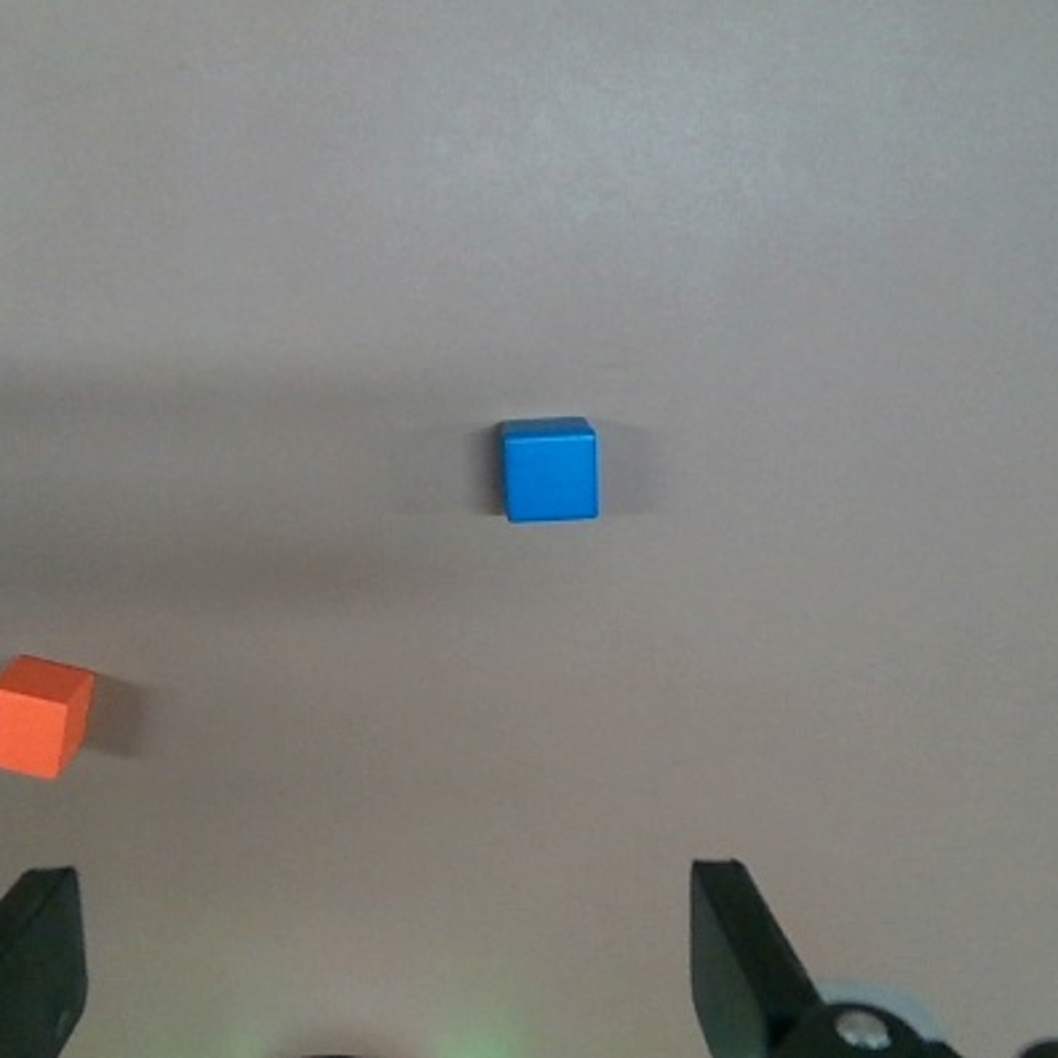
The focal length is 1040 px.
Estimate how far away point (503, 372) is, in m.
0.595
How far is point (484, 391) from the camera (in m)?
0.598
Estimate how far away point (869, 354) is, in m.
0.592
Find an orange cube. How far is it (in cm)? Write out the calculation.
Position in the image: (36, 701)
Opposite edges: (20, 770), (46, 661)
Size in the image = √((46 - 20)² + (770 - 661)²) = 112 px
Physical size ≈ 6.5 cm
Depth = focal length × physical size / size in the image = 1040 × 6.5 / 112 = 60.4 cm
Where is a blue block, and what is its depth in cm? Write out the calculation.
Position in the image: (546, 452)
Opposite edges: (548, 421), (553, 520)
Size in the image = √((553 - 548)² + (520 - 421)²) = 99 px
Physical size ≈ 5.4 cm
Depth = focal length × physical size / size in the image = 1040 × 5.4 / 99 = 56.7 cm
